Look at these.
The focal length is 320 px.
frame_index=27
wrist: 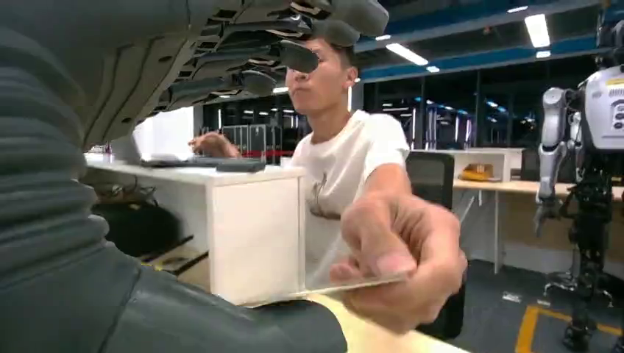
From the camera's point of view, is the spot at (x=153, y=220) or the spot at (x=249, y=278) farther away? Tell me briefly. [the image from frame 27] The spot at (x=153, y=220), by depth.
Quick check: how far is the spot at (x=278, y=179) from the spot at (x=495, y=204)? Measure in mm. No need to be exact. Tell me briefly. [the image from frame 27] Just about 2413 mm.
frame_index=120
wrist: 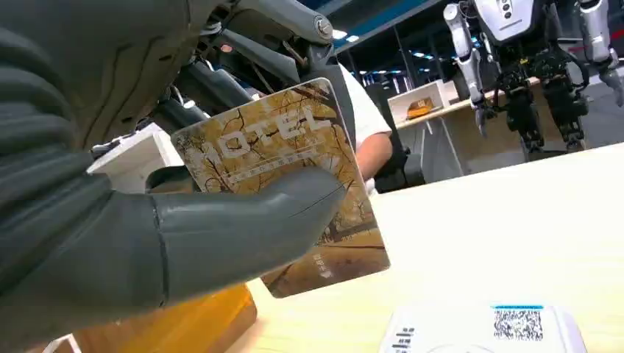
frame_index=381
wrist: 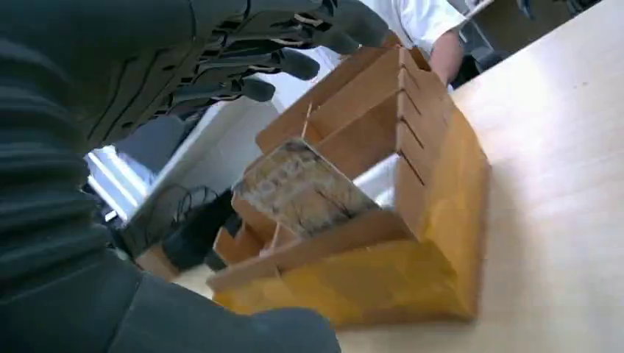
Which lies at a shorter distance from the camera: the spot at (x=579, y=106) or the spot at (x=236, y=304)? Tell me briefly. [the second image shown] The spot at (x=236, y=304), it seems.
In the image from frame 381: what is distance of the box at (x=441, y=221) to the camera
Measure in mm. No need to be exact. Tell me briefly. Roughly 139 mm.
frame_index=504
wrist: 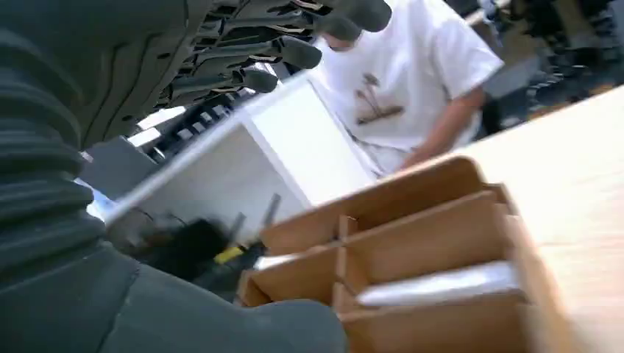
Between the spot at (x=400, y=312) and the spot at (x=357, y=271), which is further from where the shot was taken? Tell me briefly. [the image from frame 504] The spot at (x=357, y=271) is the more distant one.
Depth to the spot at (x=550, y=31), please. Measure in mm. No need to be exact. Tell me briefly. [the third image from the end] About 1574 mm from the camera.
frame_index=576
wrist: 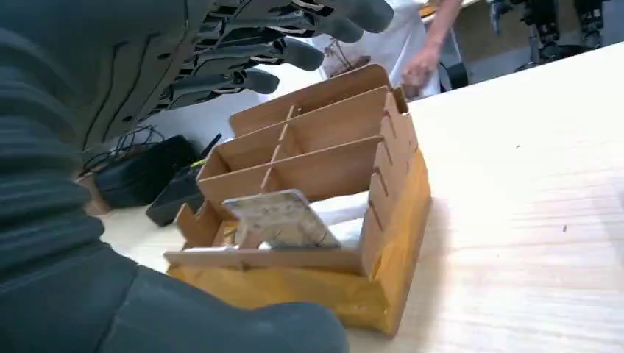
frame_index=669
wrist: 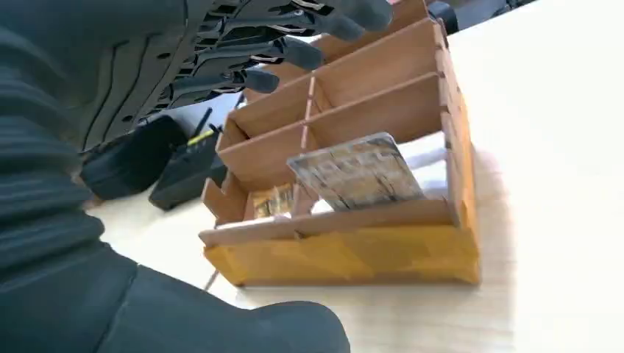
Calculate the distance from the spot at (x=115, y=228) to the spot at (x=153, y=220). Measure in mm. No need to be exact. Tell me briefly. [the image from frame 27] About 80 mm apart.
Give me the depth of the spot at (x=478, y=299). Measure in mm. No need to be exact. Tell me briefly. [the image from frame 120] The camera is 208 mm from the spot at (x=478, y=299).
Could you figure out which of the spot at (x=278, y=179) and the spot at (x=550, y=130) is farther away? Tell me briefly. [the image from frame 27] Farther: the spot at (x=550, y=130)
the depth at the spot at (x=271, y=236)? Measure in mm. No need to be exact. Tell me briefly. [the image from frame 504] About 254 mm from the camera.
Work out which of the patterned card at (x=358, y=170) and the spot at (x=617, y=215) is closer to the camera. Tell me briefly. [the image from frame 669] The patterned card at (x=358, y=170) is closer to the camera.
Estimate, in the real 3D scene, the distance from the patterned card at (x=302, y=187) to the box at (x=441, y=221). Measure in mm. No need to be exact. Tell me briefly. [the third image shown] Best guess: 63 mm.
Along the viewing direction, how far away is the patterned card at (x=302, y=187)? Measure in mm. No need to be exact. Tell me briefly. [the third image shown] About 140 mm from the camera.
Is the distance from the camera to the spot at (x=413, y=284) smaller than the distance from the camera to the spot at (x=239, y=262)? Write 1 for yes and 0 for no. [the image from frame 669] 1
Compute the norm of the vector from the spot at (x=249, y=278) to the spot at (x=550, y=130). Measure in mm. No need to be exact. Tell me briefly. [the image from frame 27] My estimate is 1795 mm.
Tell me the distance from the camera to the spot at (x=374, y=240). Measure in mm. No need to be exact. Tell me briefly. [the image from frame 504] Roughly 197 mm.
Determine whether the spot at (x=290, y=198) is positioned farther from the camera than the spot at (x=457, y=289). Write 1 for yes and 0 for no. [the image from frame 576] 0
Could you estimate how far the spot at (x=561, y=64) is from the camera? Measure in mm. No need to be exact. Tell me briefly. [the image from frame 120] It's about 1575 mm away.
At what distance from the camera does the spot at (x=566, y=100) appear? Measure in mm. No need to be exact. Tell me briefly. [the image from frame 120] I'd estimate 1636 mm.
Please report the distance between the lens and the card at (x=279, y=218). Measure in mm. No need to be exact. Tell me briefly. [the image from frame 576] Close to 168 mm.
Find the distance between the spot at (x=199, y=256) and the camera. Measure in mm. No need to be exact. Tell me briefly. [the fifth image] The camera is 240 mm from the spot at (x=199, y=256).
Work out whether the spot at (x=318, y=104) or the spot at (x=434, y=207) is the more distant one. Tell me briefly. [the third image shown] The spot at (x=318, y=104) lies farther out.
